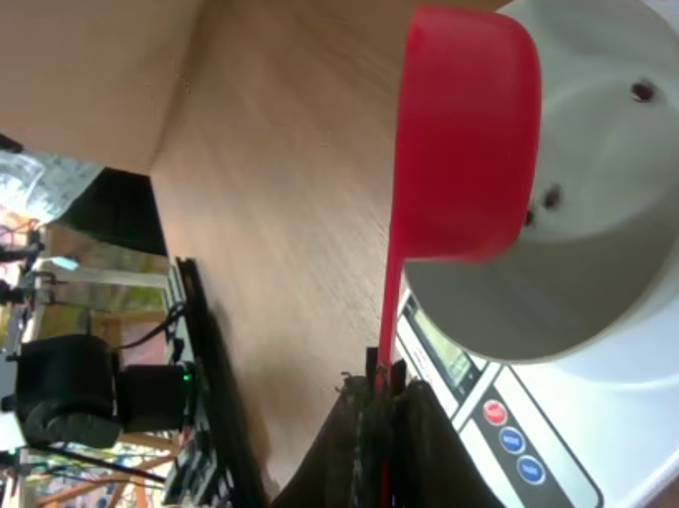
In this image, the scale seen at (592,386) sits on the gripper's right.
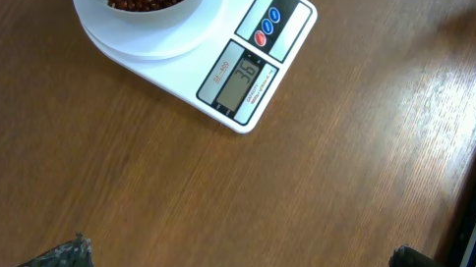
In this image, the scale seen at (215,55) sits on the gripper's left.
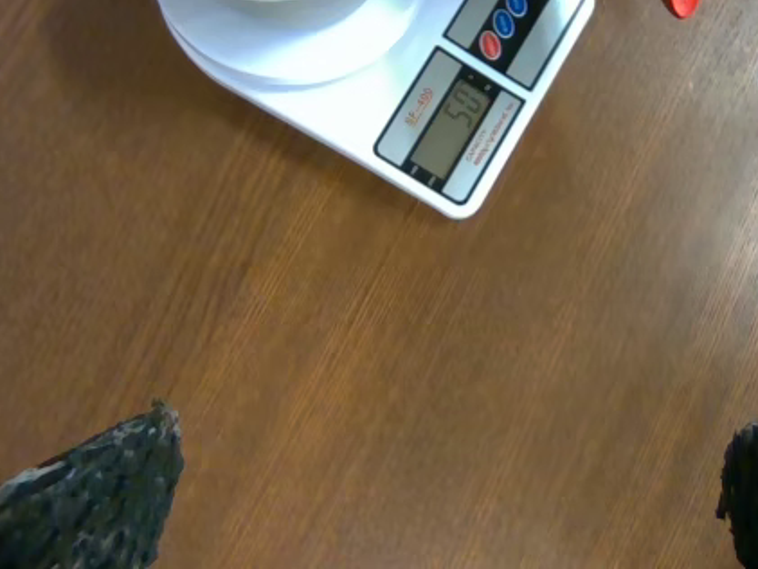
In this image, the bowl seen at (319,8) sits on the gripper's left.
